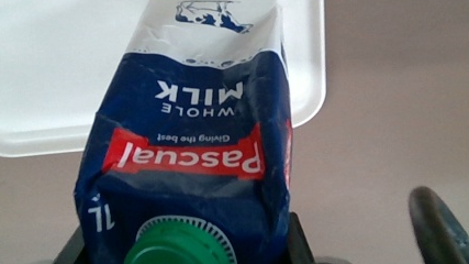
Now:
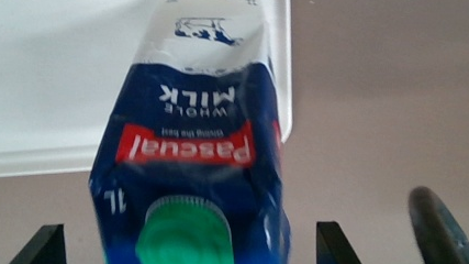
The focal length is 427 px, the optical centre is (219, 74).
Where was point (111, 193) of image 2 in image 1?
moved
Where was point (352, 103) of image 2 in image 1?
[392, 73]
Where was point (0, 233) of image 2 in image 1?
[25, 214]
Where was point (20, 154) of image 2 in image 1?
[39, 134]
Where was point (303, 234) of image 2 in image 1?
[338, 214]
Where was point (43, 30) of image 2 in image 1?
[54, 1]
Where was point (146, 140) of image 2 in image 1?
moved
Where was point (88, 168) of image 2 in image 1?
hidden
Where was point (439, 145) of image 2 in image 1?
out of view
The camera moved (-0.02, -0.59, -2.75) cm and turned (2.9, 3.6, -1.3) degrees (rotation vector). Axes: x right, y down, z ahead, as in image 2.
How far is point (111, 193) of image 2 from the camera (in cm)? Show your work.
Same point in image 1: it moved, so can't triangulate
Estimated depth ≈ 15.9 cm
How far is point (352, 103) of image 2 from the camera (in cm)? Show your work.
Same point in image 1: (392, 73)
Lens distortion: small
With the camera's turn undone = (392, 73) rotated by (-2.9, -3.6, 1.3) degrees = (361, 98)
Shift in x = 361 - 352 = 9 px, too small to triangulate
Estimated depth ≈ 36.6 cm
